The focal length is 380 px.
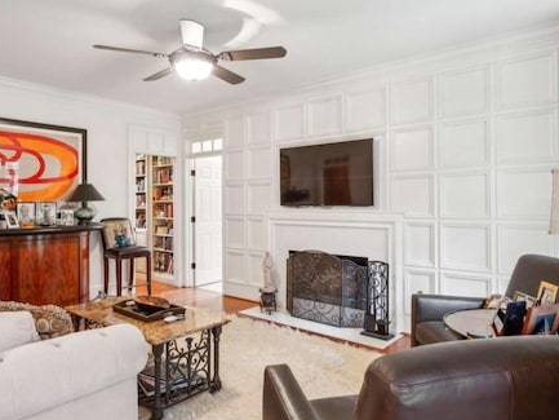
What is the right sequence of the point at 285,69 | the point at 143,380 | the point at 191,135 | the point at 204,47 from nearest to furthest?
the point at 143,380 < the point at 204,47 < the point at 285,69 < the point at 191,135

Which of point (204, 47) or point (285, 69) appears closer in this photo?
point (204, 47)

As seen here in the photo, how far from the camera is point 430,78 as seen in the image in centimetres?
371

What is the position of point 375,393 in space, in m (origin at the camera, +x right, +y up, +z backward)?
(0.20, -0.38, -0.81)

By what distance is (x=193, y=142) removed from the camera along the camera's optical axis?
5.93 metres

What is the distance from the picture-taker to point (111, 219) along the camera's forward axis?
16.6ft

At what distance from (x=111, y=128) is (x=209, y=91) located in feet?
5.03

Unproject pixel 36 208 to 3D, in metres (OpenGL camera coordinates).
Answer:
(-2.79, 0.01, -4.24)

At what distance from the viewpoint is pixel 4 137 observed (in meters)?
4.11

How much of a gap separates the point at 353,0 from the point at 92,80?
9.95 feet

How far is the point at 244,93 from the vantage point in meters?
4.81

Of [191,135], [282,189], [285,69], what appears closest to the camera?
[285,69]

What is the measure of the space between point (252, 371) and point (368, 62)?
3.05 metres

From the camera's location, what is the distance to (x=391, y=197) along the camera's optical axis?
3.97 meters

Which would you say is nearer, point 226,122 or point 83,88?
point 83,88

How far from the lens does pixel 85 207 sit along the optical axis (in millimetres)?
4572

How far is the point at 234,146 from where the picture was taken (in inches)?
207

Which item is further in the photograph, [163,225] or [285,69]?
[163,225]

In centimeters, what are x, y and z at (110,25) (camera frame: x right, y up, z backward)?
(-130, 141, -288)

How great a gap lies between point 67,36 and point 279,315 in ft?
11.4

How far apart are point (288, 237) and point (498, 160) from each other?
2.32 metres

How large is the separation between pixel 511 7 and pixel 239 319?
369 centimetres

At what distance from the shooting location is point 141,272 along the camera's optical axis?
6894mm
